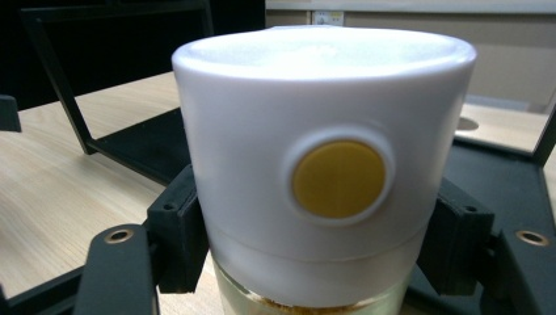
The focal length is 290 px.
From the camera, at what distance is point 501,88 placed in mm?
1316

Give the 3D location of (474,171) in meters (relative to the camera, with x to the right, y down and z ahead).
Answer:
(0.190, 0.014, 0.274)

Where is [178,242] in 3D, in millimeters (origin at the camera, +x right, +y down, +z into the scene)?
(-24, 21, 70)

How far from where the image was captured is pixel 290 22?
5.511 feet

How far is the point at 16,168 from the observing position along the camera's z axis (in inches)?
12.12

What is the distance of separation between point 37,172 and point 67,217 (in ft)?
0.340

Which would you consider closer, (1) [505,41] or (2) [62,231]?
(2) [62,231]

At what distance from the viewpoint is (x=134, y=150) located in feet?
1.050

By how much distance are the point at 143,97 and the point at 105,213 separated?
1.007 feet

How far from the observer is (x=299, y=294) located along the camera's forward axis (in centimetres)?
6.1

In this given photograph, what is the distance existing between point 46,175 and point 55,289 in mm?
304

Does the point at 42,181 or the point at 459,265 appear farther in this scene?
the point at 42,181

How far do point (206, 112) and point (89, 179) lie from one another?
0.983ft

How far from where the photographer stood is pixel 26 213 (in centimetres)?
24.6

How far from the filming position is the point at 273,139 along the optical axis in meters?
0.046

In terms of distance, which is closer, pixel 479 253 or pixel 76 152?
pixel 479 253

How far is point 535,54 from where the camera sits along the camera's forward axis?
1197 millimetres

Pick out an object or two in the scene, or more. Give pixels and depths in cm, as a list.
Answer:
- white-capped spice jar (321, 177): 4.7 cm
